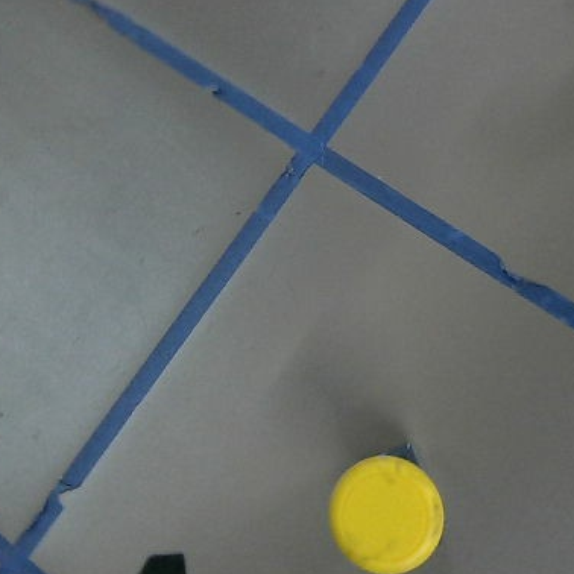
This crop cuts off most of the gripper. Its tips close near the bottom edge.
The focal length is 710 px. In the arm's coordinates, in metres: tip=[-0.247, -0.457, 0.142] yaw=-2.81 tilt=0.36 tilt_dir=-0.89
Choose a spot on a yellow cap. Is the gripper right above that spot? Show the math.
Yellow cap: at (387, 503)
Going straight down, the gripper lands at: (412, 538)
Gap right in the picture ≈ -0.008 m
Gap up in the picture ≈ 0.012 m
Picture right, in the arm's axes = (cos(yaw), sin(yaw)) = (cos(-2.81), sin(-2.81)) = (-0.946, -0.326)
Picture up, in the arm's axes = (-sin(yaw), cos(yaw)) = (0.326, -0.946)
Move = gap right · picture right + gap up · picture up = -0.008 · (-0.946, -0.326) + 0.012 · (0.326, -0.946) = (0.011, -0.009) m
Goal = tip + move = (-0.247, -0.457) + (0.011, -0.009) = (-0.236, -0.466) m
Distance to move = √(0.011² + (-0.009)²) = 0.014 m
Lined up (within 0.02 m)? 0.014 < 0.02, so yes
